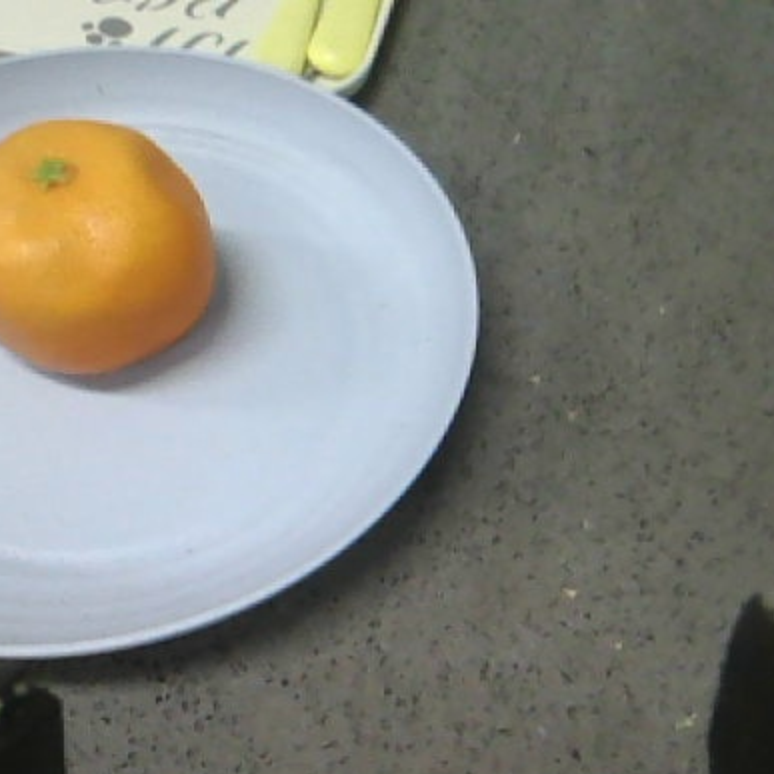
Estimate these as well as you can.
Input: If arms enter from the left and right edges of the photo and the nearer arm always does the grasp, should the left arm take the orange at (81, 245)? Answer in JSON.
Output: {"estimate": "yes"}
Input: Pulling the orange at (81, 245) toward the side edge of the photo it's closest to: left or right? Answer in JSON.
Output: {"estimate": "left"}
